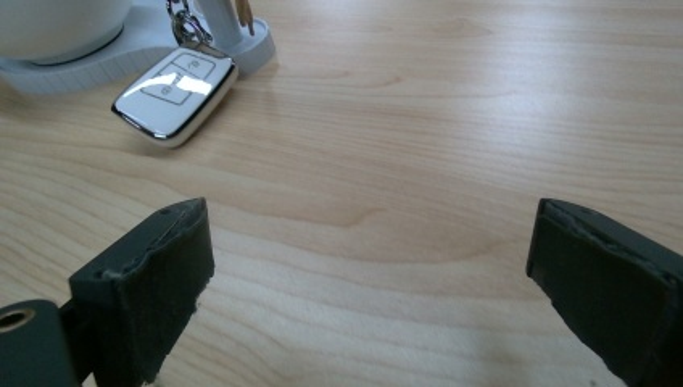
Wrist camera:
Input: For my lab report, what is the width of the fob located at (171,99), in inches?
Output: 1.6in or so.
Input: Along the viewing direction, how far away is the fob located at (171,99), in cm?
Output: The fob located at (171,99) sits about 18.9cm away.
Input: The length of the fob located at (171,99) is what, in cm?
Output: 6.3cm end to end.
